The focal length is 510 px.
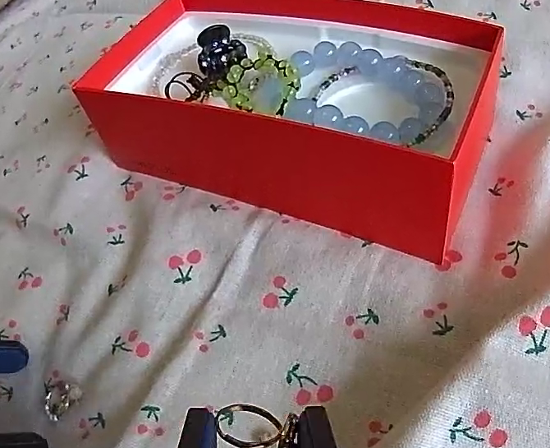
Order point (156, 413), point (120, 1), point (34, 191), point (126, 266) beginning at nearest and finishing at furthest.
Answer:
1. point (156, 413)
2. point (126, 266)
3. point (34, 191)
4. point (120, 1)

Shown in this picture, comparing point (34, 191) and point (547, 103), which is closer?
point (547, 103)

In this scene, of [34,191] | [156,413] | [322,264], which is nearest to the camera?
[156,413]

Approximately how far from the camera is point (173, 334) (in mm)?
198

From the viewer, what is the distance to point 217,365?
186 millimetres

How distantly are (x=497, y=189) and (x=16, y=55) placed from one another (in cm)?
41.2

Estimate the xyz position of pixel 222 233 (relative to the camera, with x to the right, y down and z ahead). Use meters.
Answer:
(-0.023, 0.004, 0.219)

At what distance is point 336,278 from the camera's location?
196mm

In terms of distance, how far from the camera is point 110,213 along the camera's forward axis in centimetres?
24.6

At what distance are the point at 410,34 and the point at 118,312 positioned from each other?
0.595ft

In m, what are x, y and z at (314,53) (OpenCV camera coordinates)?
(0.018, -0.078, 0.222)

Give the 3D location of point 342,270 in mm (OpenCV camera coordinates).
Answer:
(27, 18, 197)

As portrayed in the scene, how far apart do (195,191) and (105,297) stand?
0.216 ft

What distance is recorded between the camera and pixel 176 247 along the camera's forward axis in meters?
0.221

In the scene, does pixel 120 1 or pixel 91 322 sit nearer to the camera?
pixel 91 322

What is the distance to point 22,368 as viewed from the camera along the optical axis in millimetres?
202

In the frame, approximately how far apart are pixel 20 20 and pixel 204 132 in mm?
424

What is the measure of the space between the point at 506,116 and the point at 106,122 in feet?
0.644

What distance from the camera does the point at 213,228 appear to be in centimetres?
22.1

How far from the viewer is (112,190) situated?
0.257 metres

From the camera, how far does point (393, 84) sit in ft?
0.676
